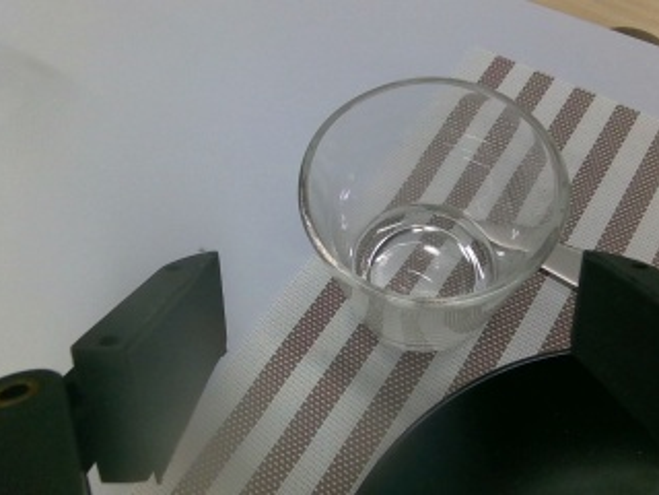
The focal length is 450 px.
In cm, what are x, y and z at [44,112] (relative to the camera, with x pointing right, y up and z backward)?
(-17.1, 8.1, -27.8)

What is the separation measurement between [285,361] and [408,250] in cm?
7.3

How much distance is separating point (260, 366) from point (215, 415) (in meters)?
0.027

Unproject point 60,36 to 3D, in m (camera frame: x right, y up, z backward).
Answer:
(-0.176, 0.139, -0.304)

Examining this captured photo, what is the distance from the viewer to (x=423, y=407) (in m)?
0.177

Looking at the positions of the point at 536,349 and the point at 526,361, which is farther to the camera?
the point at 536,349

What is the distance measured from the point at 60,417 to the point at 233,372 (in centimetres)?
14.1

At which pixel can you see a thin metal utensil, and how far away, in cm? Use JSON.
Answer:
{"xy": [563, 267], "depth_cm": 18.8}

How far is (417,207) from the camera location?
0.205 metres

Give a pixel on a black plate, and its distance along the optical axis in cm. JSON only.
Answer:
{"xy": [528, 442], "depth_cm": 15.8}

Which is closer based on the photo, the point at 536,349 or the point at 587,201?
the point at 536,349

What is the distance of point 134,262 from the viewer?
226mm

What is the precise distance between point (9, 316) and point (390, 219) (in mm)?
189

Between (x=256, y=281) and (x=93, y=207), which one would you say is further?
(x=93, y=207)

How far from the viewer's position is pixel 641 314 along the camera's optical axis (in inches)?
2.89

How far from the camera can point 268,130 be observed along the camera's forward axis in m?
0.245

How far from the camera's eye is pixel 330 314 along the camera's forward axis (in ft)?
0.653

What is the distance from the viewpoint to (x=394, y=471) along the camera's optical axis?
5.85 inches

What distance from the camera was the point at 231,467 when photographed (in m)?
0.180
